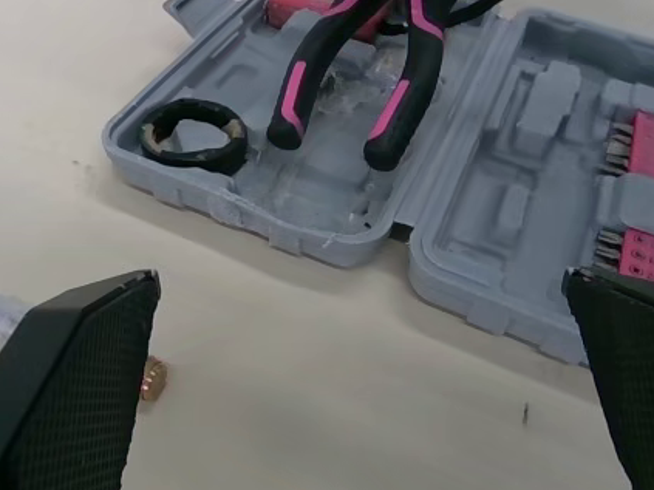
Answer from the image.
The photo places pixel (330, 22) at a depth of 233 mm.
Pixel (172, 224) appears at a camera distance of 229 mm.
The scene depth at pixel (490, 462) is 178 mm.
